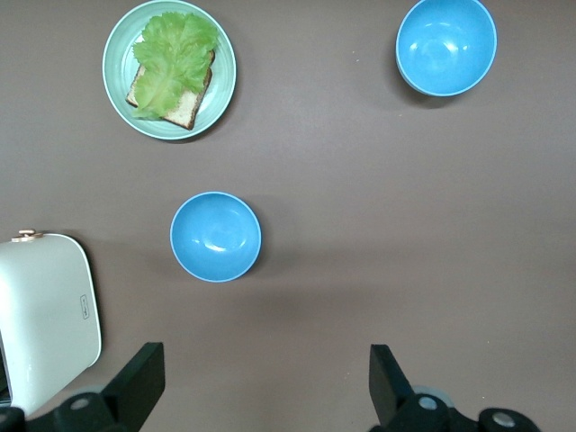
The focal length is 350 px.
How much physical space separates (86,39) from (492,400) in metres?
0.874

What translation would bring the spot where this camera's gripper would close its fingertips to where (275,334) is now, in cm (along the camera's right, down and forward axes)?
(-1.5, 12.8, 41.6)

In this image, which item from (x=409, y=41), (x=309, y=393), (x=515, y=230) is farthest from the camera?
(x=309, y=393)

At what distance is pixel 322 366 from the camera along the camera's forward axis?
58.4 centimetres

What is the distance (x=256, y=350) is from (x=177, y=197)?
0.286 m

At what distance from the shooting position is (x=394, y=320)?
0.568 m

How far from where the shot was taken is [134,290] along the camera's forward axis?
1.909 feet

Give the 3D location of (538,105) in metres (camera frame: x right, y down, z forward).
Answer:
(0.371, -0.171, 0.517)

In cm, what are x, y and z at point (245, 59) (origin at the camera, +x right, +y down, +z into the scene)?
(-6.9, -24.4, 52.9)

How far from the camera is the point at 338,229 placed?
55.4 cm

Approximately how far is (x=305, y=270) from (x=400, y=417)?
467 mm

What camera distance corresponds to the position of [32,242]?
1.682 feet

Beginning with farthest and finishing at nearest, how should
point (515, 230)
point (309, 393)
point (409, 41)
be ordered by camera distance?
point (309, 393) → point (515, 230) → point (409, 41)

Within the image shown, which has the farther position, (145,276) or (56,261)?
(145,276)

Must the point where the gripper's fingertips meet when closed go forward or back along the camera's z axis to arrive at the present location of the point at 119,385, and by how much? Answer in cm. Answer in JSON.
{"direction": "back", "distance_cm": 4.9}

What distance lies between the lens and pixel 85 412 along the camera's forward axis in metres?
0.099

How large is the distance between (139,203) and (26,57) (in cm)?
28.5

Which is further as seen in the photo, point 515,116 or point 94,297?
point 94,297

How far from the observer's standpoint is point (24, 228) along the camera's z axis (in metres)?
0.577

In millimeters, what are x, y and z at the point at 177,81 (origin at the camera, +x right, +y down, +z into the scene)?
(-165, -202, 507)

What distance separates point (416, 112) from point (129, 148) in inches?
17.76

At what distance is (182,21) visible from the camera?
0.513 meters

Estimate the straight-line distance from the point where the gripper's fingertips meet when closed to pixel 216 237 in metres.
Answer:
0.403

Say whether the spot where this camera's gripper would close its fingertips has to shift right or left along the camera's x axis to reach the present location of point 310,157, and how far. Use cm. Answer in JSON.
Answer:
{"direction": "right", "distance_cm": 4.2}

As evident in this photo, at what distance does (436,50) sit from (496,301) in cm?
40.2

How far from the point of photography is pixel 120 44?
0.523 metres
